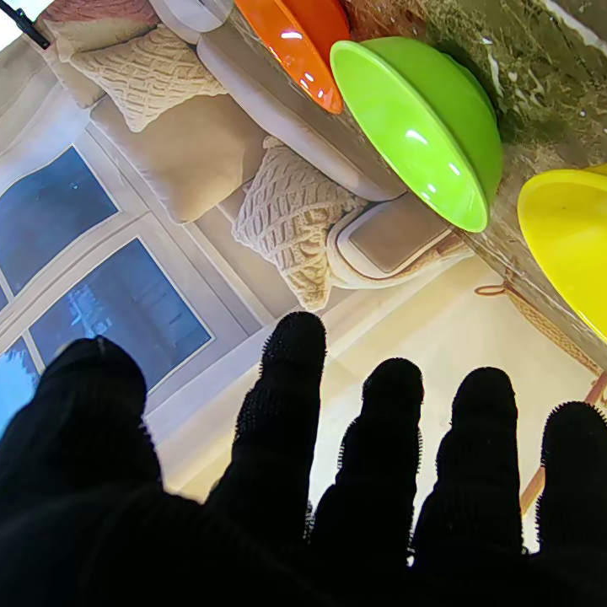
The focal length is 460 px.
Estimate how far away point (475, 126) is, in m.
0.253
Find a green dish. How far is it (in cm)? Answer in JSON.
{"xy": [416, 102], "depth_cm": 23.9}
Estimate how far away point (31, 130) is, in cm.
83.8
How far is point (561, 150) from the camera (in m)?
0.251
